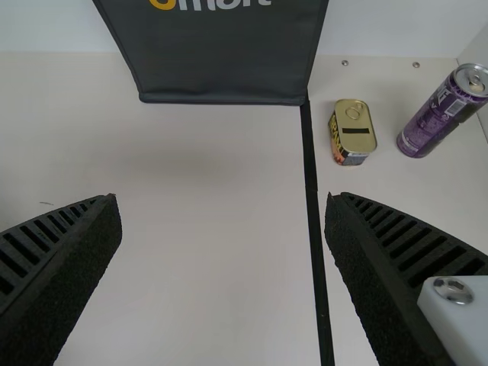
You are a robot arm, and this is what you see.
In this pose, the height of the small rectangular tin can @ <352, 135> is 4.9 centimetres.
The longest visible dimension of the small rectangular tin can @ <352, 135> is 10.8 centimetres.
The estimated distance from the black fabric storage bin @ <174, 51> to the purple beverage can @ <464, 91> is 38.9 centimetres.
